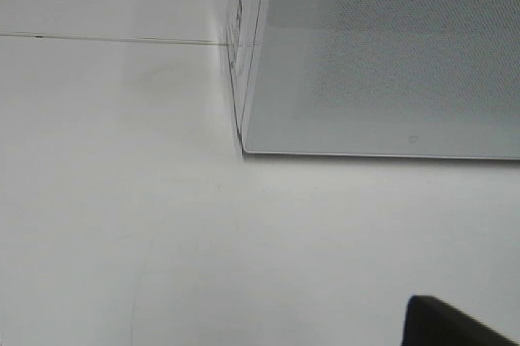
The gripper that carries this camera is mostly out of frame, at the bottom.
Question: Looking at the image, is the microwave @ <401, 70> situated on the gripper's left or right?
Answer: right

Question: Along the approach axis, how far is the microwave @ <401, 70> ahead of the jaws (centimetres)? Roughly is fine.
Answer: 36 cm

Question: Up or down, going by the wrist camera, to point the end effector at the microwave @ <401, 70>?
Answer: up

